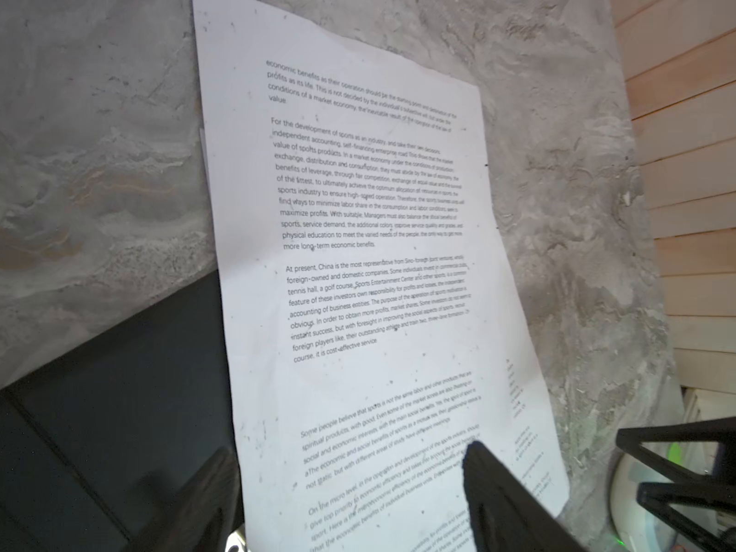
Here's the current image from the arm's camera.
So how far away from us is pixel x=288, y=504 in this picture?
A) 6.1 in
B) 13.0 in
A
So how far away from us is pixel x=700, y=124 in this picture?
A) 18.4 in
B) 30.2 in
A
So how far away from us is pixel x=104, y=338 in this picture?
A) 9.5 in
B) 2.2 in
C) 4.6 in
C
